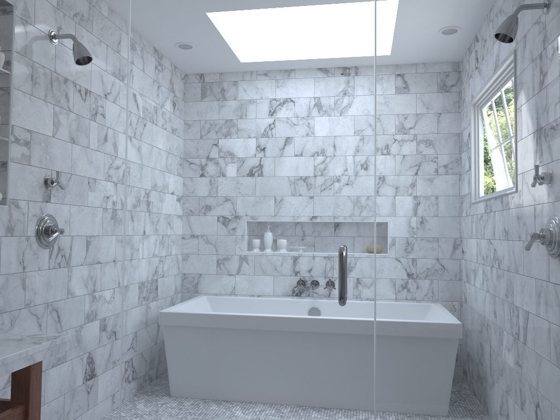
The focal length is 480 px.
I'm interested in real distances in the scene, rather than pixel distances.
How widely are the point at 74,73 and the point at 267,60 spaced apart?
7.93 feet

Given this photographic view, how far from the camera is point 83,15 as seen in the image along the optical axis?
5625 mm

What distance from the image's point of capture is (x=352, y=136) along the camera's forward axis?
6171 millimetres

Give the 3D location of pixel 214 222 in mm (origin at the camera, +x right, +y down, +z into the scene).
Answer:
(-790, 155, 5859)

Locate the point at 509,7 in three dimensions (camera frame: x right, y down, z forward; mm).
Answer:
(2587, -2279, 5455)

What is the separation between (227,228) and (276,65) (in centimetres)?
235

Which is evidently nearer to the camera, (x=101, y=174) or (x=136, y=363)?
(x=136, y=363)

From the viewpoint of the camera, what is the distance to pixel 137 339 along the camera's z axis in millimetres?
4763

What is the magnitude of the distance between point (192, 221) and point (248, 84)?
2.04 meters

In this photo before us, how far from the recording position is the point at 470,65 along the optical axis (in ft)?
20.0

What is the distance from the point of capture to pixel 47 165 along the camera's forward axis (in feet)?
15.7

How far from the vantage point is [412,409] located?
14.1 ft

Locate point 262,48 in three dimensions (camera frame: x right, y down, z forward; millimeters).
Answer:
(-231, -2166, 6500)

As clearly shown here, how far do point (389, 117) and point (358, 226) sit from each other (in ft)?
5.00

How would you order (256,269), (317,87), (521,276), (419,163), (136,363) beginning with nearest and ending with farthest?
1. (521,276)
2. (136,363)
3. (256,269)
4. (419,163)
5. (317,87)

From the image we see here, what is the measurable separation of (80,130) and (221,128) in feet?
6.01

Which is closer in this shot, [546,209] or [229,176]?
[546,209]

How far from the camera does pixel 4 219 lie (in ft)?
14.4

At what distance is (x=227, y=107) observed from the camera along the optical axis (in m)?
6.46

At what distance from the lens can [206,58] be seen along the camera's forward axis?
641 centimetres

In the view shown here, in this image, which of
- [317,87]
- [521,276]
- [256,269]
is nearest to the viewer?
[521,276]

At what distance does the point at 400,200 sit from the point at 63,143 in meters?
3.81
